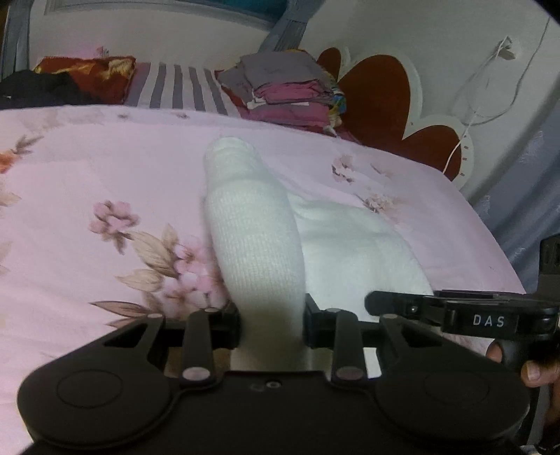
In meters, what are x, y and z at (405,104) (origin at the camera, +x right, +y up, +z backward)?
(0.665, 0.689, -1.075)

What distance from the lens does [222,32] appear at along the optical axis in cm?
128.8

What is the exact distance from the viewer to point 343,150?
53.7 centimetres

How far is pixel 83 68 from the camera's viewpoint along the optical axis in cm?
74.0

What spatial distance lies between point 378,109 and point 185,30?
1303 mm

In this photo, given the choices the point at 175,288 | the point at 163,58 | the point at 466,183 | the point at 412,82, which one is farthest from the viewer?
the point at 163,58

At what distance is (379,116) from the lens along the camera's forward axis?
4.018 ft

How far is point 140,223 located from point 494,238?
102.8 centimetres

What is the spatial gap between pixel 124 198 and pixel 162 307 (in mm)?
127

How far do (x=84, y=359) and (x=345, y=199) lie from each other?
1.353 ft

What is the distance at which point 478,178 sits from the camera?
2.753ft

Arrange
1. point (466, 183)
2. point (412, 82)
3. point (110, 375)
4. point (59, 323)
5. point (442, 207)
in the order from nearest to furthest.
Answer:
point (110, 375) → point (59, 323) → point (442, 207) → point (466, 183) → point (412, 82)

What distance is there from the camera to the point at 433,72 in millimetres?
947

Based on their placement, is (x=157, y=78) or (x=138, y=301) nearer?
(x=138, y=301)

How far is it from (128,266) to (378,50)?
165.5cm

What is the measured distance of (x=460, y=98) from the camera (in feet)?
2.822

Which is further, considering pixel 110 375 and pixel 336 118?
pixel 336 118

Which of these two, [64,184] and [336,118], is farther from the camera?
[336,118]

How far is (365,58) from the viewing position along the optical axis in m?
1.230

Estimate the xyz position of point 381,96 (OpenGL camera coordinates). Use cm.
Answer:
(58.8, 78.8, -119.3)

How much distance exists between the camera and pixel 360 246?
0.719 ft

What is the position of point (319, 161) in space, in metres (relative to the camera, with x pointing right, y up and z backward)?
(0.082, 0.143, -0.459)

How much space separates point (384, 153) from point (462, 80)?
809 mm
